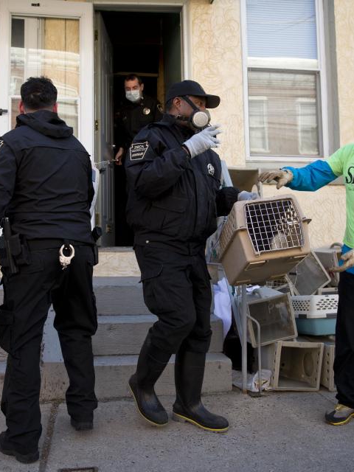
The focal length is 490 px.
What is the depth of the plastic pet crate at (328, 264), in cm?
455.5
